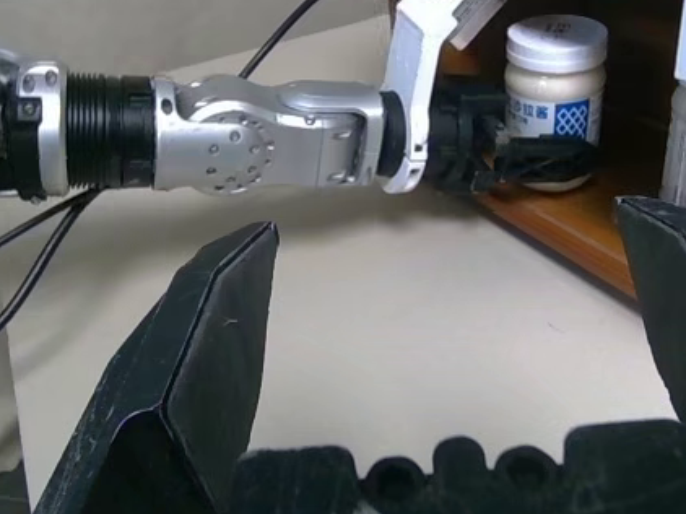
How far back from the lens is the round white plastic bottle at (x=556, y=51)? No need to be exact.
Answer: ~0.33 meters
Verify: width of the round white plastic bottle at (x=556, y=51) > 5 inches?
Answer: no
